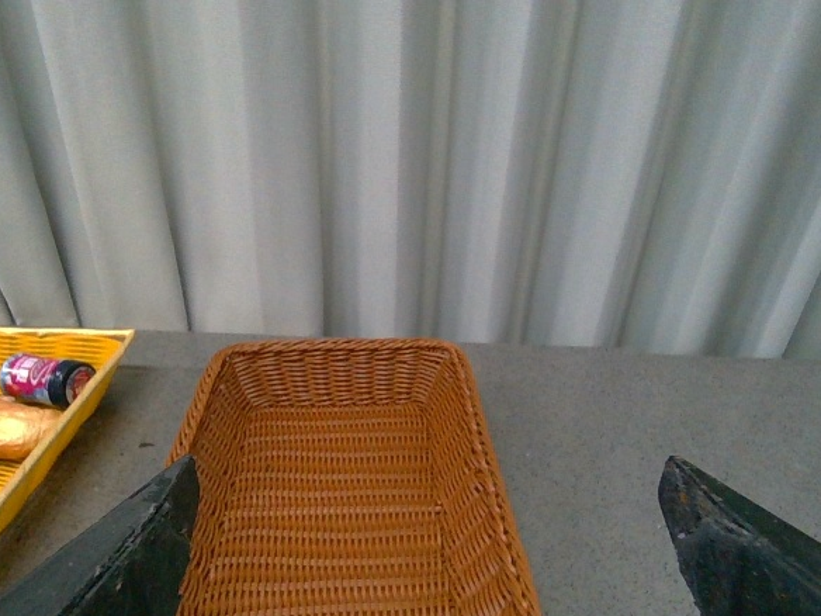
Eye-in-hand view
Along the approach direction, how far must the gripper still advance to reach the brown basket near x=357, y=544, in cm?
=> 20.4
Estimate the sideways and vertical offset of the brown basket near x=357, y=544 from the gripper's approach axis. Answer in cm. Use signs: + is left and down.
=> 1.9, 26.1
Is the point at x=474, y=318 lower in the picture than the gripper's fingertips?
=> no
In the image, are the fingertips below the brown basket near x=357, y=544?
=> no
